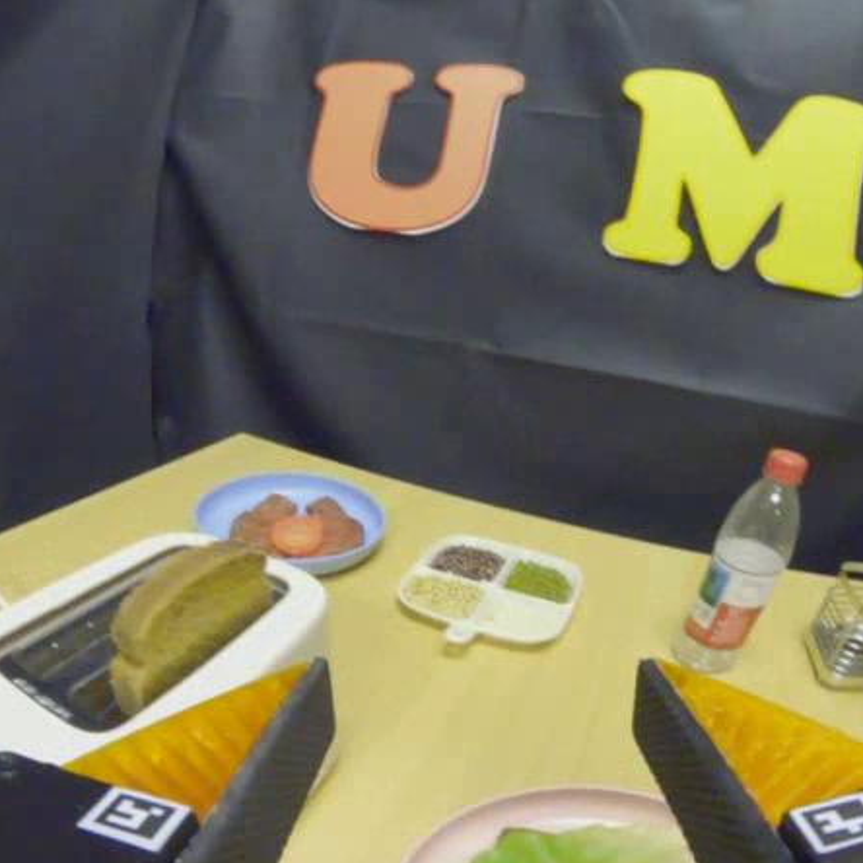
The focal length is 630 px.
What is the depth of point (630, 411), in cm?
82.8
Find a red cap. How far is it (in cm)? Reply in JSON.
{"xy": [788, 467], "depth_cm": 44.2}
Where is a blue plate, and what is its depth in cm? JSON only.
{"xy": [251, 492], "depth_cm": 66.3}
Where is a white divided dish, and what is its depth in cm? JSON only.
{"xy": [488, 622], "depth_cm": 51.1}
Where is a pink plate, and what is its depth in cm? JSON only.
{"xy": [451, 848], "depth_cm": 25.9}
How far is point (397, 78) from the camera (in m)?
0.814
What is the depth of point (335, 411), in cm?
90.3
